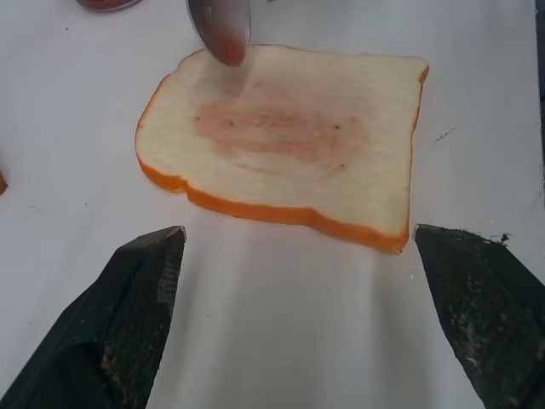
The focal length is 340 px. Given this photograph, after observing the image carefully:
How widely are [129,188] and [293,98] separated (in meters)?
0.09

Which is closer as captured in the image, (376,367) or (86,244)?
(376,367)

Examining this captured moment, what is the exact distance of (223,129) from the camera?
16.1cm

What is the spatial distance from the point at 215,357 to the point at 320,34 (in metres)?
0.19

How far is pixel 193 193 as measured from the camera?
0.15 meters

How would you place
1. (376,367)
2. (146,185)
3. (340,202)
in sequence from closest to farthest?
1. (376,367)
2. (340,202)
3. (146,185)

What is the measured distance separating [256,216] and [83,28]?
0.20m

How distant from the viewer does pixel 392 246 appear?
133 mm

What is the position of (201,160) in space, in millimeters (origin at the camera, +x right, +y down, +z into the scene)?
(-33, -21, 154)

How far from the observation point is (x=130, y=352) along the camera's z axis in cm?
6.6

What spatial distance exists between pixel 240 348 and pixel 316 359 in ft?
0.09

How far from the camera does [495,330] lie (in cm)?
6.7

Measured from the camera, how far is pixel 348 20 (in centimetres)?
21.1

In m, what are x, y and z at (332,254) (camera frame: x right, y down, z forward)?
(0.025, 0.020, 0.139)

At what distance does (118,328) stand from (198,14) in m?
0.12

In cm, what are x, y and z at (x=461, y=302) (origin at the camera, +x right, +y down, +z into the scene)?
(4.4, 2.2, 7.8)

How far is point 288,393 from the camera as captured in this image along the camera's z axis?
11.6 cm

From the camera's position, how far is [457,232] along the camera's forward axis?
0.289ft

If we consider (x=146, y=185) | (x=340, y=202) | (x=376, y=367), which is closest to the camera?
(x=376, y=367)

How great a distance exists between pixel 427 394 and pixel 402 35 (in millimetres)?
190

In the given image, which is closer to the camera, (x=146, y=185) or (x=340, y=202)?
(x=340, y=202)

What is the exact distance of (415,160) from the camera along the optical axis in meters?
0.16

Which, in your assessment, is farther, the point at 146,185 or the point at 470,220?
the point at 146,185
